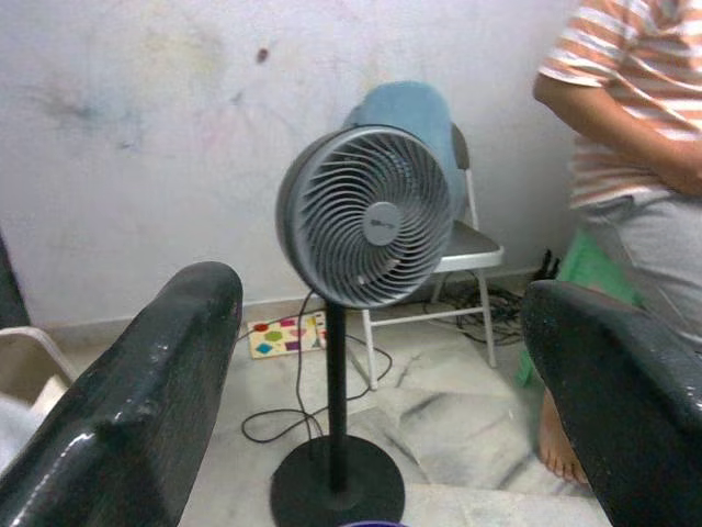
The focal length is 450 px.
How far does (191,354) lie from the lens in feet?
0.22

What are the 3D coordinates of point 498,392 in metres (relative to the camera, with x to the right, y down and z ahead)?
(0.403, 0.360, 1.241)

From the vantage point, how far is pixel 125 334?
0.222 feet

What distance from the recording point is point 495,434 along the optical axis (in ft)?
3.65

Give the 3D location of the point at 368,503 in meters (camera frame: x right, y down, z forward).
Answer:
(0.028, 0.487, 0.902)

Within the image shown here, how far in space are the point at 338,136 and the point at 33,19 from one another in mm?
900

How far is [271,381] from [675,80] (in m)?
1.13

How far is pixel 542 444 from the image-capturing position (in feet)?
3.42

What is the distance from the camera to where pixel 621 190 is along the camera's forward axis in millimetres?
862

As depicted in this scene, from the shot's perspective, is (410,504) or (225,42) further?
(225,42)

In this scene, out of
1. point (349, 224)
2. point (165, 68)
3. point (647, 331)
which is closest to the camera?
point (647, 331)

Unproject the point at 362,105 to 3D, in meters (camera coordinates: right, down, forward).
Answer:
(0.024, -0.455, 1.286)

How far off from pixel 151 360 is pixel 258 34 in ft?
4.20

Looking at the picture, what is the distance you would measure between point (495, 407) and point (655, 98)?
0.80 meters

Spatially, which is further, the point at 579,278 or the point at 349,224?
the point at 579,278

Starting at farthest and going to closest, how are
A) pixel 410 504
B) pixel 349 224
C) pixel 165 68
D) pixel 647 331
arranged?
1. pixel 165 68
2. pixel 410 504
3. pixel 349 224
4. pixel 647 331

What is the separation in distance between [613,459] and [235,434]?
3.618 feet

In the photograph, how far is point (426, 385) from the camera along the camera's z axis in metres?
1.24

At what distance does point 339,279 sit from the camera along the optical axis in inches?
24.37

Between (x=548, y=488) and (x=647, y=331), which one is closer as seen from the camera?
(x=647, y=331)

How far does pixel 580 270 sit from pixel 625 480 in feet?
3.69

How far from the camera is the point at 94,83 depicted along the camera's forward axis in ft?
3.55

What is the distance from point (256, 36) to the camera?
1164 mm
